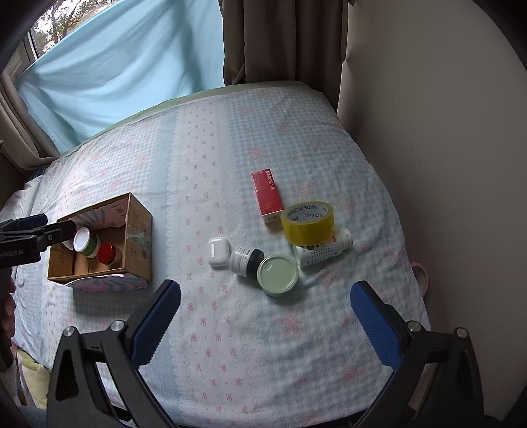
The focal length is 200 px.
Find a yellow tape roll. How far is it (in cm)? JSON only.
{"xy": [308, 223], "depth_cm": 31.6}
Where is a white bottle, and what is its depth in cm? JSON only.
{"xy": [312, 254], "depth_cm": 33.9}
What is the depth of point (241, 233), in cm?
40.7
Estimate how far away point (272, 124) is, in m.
0.54
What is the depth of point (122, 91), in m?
0.66
